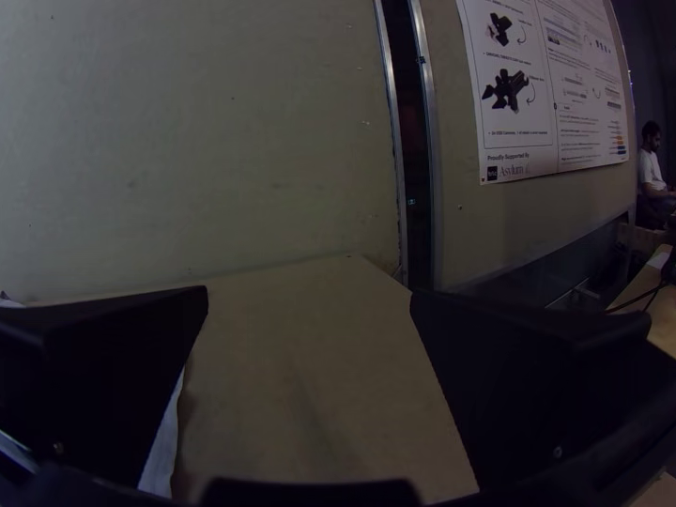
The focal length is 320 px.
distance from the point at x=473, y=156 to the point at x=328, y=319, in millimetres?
504 mm
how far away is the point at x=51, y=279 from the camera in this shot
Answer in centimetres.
44.0 cm
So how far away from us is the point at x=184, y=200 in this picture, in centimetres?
49.8 cm
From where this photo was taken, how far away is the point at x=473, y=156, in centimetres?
65.3 cm
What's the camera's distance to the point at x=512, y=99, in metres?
0.647 m
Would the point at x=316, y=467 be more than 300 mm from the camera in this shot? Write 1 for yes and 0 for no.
0
